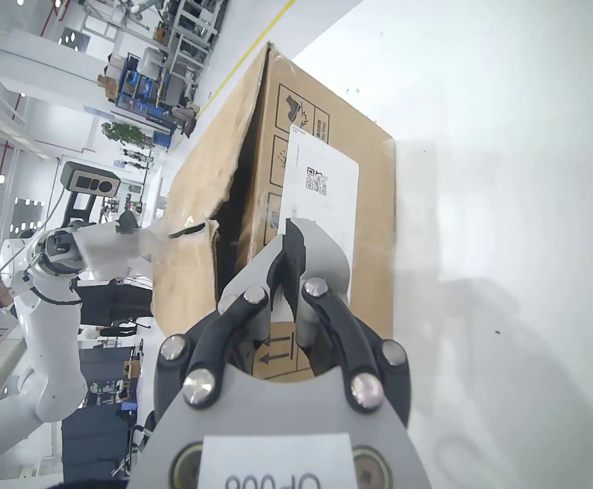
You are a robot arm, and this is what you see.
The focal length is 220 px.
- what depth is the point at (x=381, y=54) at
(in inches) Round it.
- Depth: 10 in.
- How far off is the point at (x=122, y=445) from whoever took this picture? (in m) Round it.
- Close to 3.77 m.
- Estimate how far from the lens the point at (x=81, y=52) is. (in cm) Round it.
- Its depth is about 441 cm.
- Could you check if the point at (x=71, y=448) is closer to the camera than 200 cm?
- No
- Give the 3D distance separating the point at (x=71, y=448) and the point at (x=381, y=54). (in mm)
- Somewhere around 6473 mm.
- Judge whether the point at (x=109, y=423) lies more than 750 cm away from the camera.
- No
